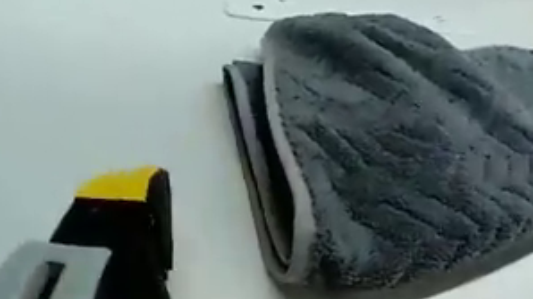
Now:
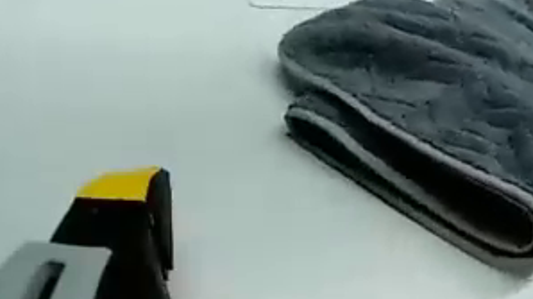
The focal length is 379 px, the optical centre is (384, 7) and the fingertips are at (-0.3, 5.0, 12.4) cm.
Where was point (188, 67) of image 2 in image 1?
[161, 70]
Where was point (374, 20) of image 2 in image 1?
[351, 30]
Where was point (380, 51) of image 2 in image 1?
[355, 62]
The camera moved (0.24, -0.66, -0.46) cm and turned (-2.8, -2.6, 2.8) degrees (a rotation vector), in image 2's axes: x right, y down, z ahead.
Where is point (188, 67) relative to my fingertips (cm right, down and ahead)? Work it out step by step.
In image 1: (161, 70)
Lens distortion: too large to triangulate
Depth by eye ≈ 22.1 cm
Right of the camera ≈ -12.7 cm
Down from the camera ≈ 3.9 cm
Offset = (right, down, depth) - fingertips = (-12.7, 3.9, 22.1) - (-0.3, 5.0, 12.4) = (-12.4, -1.1, 9.7) cm
Between the fingers? no
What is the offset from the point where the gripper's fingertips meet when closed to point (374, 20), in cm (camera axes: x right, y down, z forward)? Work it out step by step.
In image 1: (351, 30)
Lens distortion: small
Without the rotation = (351, 30) rotated by (2.8, 2.6, -2.8) degrees = (369, 13)
Disparity in y = 13 - 20 = -7 px, too small to triangulate
Depth by eye ≈ 24.9 cm
Right of the camera = (x - centre x) × depth / focal length = (374 - 384) × 24.9 / 379 = -0.7 cm
Down from the camera = (y - centre y) × depth / focal length = (20 - 7) × 24.9 / 379 = 0.9 cm
Offset = (right, down, depth) - fingertips = (-0.7, 0.9, 24.9) - (-0.3, 5.0, 12.4) = (-0.4, -4.1, 12.5) cm
Between the fingers? no
